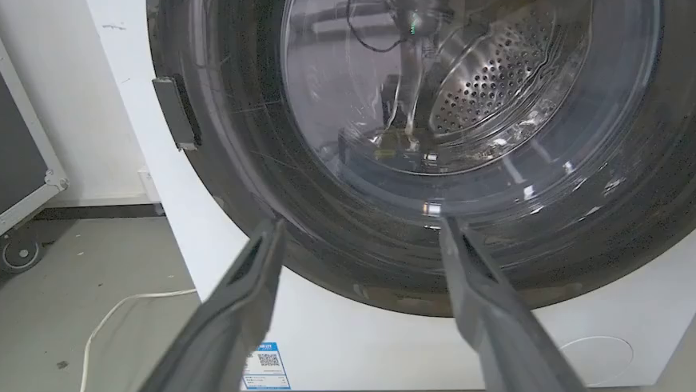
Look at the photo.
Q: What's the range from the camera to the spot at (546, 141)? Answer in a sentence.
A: The spot at (546, 141) has a depth from the camera of 376 mm.
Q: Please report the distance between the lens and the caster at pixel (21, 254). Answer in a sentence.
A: The caster at pixel (21, 254) lies at roughly 989 mm from the camera.
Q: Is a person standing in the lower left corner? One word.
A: No
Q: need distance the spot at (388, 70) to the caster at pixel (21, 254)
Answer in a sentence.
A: The actual distance between the spot at (388, 70) and the caster at pixel (21, 254) is close to 1091 mm.
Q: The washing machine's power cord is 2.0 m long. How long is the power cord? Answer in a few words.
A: 2.0 m
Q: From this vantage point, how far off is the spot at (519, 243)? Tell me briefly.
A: The scene depth at the spot at (519, 243) is 363 mm.
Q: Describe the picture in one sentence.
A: Two gripper fingers point toward the round, closed door of a white front-loading washing machine, with a grey floor on the left.
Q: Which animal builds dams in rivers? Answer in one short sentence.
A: Beavers build dams in rivers.
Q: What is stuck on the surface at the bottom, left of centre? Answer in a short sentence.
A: It is a blue and white label with a QR code.
